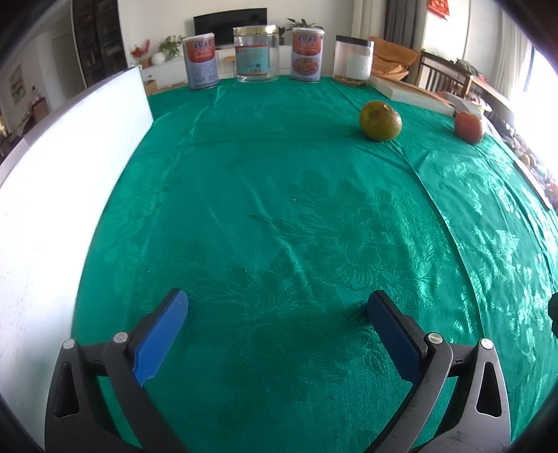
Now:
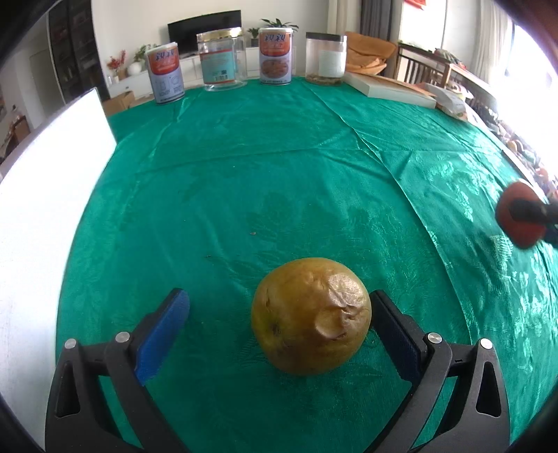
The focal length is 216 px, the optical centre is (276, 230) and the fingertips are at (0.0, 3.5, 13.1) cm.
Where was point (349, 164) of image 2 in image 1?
[375, 155]
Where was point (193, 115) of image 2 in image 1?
[229, 101]
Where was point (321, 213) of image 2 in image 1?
[351, 190]
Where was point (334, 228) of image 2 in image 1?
[362, 202]
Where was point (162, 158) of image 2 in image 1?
[202, 135]
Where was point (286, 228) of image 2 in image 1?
[323, 198]
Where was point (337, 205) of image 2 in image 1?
[365, 185]
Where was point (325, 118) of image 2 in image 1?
[352, 115]
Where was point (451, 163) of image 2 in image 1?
[464, 165]
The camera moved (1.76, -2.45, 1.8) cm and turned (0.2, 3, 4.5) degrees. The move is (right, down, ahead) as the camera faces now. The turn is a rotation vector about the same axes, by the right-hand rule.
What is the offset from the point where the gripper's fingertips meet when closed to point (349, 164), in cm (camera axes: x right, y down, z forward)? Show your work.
Match in image 1: (375, 155)
Lens distortion: too large to triangulate
Depth by eye: about 18.4 cm
Right of the camera: about 6.8 cm
Down from the camera: about -6.1 cm
From the fingertips = (right, down, depth) - fingertips = (6.8, -6.1, 18.4) - (0.0, 3.5, 13.1) = (6.8, -9.6, 5.3) cm
Between the fingers? no
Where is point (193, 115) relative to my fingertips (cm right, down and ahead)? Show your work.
Match in image 1: (229, 101)
Lens distortion: too large to triangulate
Depth by eye: about 26.2 cm
Right of the camera: about -12.0 cm
Down from the camera: about -16.7 cm
From the fingertips = (right, down, depth) - fingertips = (-12.0, -16.7, 26.2) - (0.0, 3.5, 13.1) = (-12.0, -20.2, 13.1) cm
Between the fingers? no
